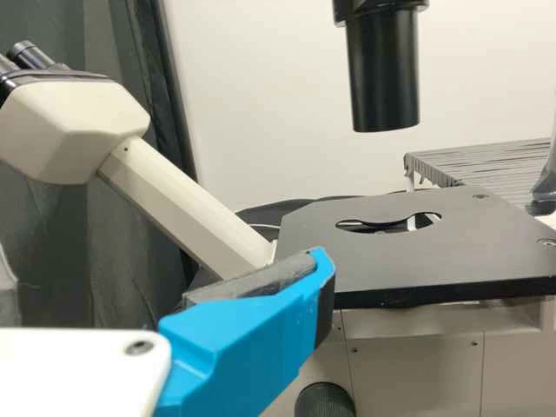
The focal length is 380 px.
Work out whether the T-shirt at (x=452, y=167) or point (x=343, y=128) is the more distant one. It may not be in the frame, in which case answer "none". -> none
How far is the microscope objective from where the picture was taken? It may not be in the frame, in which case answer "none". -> 9.4 inches
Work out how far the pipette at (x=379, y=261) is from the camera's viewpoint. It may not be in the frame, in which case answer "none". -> none
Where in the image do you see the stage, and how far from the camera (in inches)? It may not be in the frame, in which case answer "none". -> (x=417, y=253), 9.6 inches
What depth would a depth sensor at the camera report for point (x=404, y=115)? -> 10.0 inches
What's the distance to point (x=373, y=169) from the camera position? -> 38.9 inches
